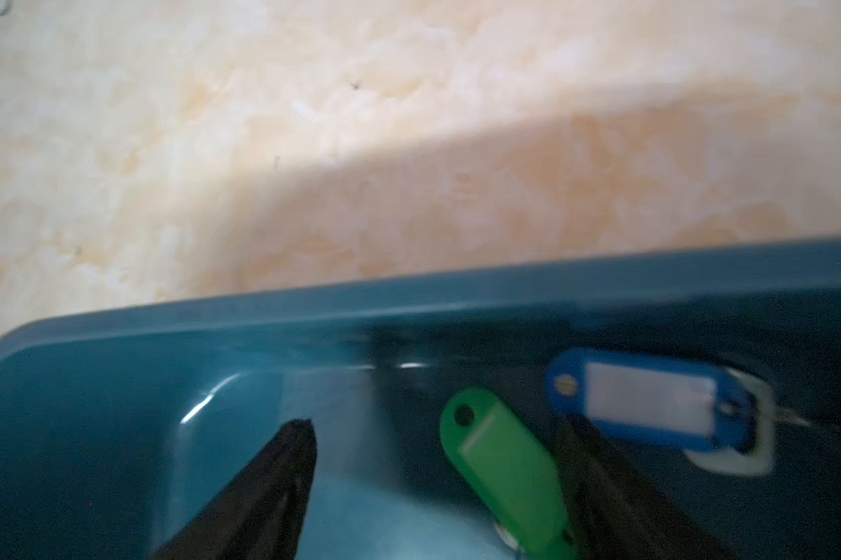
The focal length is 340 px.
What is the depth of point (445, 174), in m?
0.13
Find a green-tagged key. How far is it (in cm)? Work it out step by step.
Location: (494, 451)
Endpoints: (483, 501), (547, 451)
Size in the image = √((547 - 483)² + (501 - 451)²) = 81 px
Physical size ≈ 2.2 cm
Distance = focal length × physical size / size in the image = 340 × 2.2 / 81 = 9.2 cm
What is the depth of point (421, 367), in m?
0.12
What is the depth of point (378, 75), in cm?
14.6
